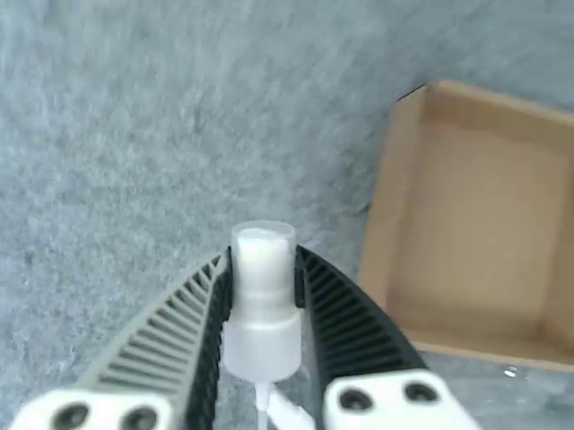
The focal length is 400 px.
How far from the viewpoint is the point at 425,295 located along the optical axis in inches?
11.09

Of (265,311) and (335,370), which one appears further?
(265,311)

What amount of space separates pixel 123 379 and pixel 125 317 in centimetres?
19.4

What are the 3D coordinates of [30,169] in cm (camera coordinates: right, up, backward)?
(-15.6, 3.2, -24.8)

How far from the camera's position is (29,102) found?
0.810 feet

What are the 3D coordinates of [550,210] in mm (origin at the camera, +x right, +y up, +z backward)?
(186, 8, -286)

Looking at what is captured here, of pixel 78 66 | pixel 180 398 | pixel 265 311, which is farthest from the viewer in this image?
pixel 78 66

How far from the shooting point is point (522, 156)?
285 millimetres

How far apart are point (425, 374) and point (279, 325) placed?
58 mm

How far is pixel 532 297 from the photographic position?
0.29 m

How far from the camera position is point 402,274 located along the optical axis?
27.9 cm

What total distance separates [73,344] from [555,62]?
0.38 m

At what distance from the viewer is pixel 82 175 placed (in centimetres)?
25.2

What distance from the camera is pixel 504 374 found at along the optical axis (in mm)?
273

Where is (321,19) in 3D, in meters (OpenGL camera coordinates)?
(0.023, 0.127, -0.255)

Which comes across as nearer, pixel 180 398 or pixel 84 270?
pixel 180 398

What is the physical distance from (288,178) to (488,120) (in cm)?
13.6

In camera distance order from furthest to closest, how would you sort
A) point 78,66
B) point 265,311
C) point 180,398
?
point 78,66 → point 265,311 → point 180,398

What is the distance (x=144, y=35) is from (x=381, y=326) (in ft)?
0.78

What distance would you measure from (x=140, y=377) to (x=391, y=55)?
0.812 feet

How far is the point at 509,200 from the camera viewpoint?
0.28 meters

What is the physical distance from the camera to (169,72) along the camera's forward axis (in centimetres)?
25.3

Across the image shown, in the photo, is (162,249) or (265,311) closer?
(265,311)
